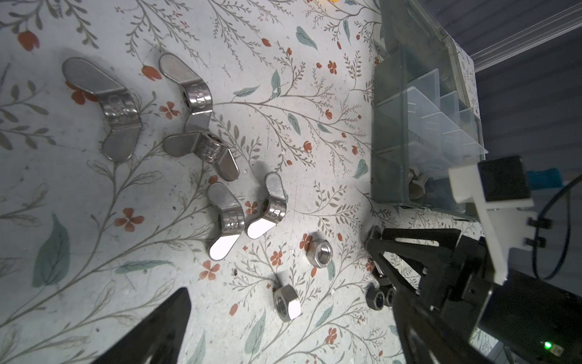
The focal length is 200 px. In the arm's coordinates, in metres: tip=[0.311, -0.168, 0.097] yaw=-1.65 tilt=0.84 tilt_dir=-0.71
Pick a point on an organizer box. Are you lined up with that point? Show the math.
Organizer box: at (389, 151)
Going straight down, the gripper lands at: (231, 267)
Offset right in the picture ≈ 0.184 m
Offset up in the picture ≈ 0.114 m
Picture right, in the arm's axes = (cos(yaw), sin(yaw)) = (cos(-1.65), sin(-1.65)) = (-0.079, -0.997)
Picture up, in the arm's axes = (-sin(yaw), cos(yaw)) = (0.997, -0.079)
Move = offset right × picture right + offset up × picture up = 0.184 × (-0.079, -0.997) + 0.114 × (0.997, -0.079) = (0.099, -0.192) m
New position = tip + move = (0.311, -0.168) + (0.099, -0.192) = (0.410, -0.360) m
Length of the move = √(0.099² + (-0.192)²) = 0.216 m
Lined up (within 0.02 m)? 0.216 ≥ 0.02, so no
